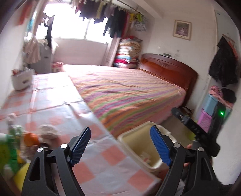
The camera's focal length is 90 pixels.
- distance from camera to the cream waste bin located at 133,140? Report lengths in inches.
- Maybe 13.8 in.
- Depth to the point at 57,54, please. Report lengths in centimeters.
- About 179.9 cm.
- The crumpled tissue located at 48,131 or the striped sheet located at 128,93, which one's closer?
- I'd say the crumpled tissue.
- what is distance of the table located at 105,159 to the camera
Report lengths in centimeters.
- Depth: 21.8 cm.
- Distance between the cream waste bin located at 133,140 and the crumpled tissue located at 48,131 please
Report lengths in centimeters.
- Roughly 30.9 cm.
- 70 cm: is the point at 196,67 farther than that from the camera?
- Yes.
